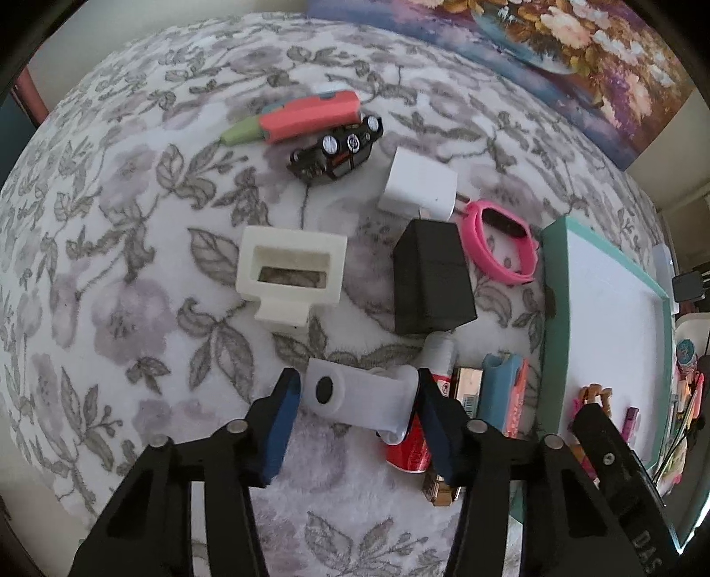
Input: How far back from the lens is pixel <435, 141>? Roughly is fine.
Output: 18 cm
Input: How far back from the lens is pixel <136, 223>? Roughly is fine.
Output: 14 cm
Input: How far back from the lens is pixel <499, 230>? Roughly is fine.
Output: 17 cm
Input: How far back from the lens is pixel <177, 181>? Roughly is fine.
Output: 15 cm
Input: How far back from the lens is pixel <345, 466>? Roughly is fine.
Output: 13 cm
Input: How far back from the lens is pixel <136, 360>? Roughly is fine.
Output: 12 cm
